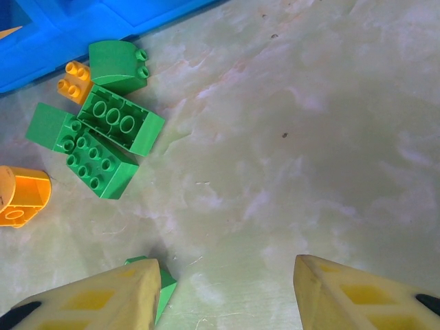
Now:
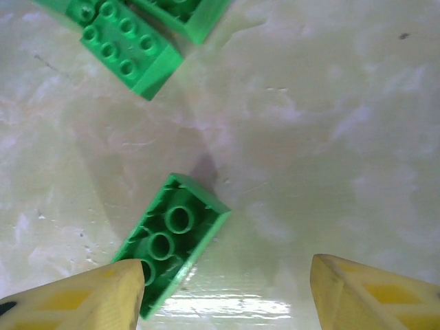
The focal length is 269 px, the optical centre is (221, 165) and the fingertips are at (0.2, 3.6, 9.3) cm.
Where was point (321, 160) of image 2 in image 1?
[238, 236]
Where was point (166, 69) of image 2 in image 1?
[125, 176]
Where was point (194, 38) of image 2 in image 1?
[140, 153]
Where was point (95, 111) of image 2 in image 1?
[82, 209]
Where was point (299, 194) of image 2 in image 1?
[226, 264]
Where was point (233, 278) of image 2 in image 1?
out of view
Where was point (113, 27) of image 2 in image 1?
[86, 153]
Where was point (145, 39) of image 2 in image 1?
[105, 161]
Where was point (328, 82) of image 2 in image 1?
[237, 174]
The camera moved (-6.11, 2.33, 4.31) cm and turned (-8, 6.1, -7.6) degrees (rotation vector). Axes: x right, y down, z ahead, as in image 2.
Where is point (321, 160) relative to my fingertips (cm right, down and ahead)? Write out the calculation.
In image 1: (238, 236)
Lens distortion: small
With the camera's turn undone = (238, 236) rotated by (8, -6.1, 7.6) degrees = (202, 197)
Shift in x = 202 − 321 = -119 px
Pixels from centre = 202 − 221 = -19 px
Depth = (focal length × move right − pixels from centre × move ahead) ÷ shift = (269 × (-6.11) − (-19) × 4.31) ÷ (-119) = (-1643.59 − (-81.89)) ÷ (-119) = -1561.7 ÷ (-119) = 13.1 cm
Right of the camera = (x − centre x) × depth ÷ focal length = (321 − 221) × 13.1 ÷ 269 = 4.9 cm
Down from the camera = (y − centre y) × depth ÷ focal length = (160 − 165) × 13.1 ÷ 269 = -0.2 cm
Offset = (right, down, depth) − fingertips = (4.9, -0.2, 13.1) − (0.2, 3.6, 9.3) = (4.7, -3.8, 3.8) cm
Would closing now pinch that exact spot? no
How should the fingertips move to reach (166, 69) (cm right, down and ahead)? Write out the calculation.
In image 1: (125, 176)
Lens distortion: small
With the camera's turn undone = (125, 176) rotated by (8, -6.1, 7.6) degrees = (92, 123)
Shift in x = 92 − 166 = -74 px
Pixels from centre = 92 − 221 = -129 px
Depth = (focal length × move right − pixels from centre × move ahead) ÷ shift = (269 × (-6.11) − (-129) × 4.31) ÷ (-74) = (-1643.59 − (-555.99)) ÷ (-74) = -1087.6 ÷ (-74) = 14.7 cm
Right of the camera = (x − centre x) × depth ÷ focal length = (166 − 221) × 14.7 ÷ 269 = -3.0 cm
Down from the camera = (y − centre y) × depth ÷ focal length = (69 − 165) × 14.7 ÷ 269 = -5.2 cm
Offset = (right, down, depth) − fingertips = (-3.0, -5.2, 14.7) − (0.2, 3.6, 9.3) = (-3.2, -8.8, 5.4) cm
Would closing now pinch that exact spot? no
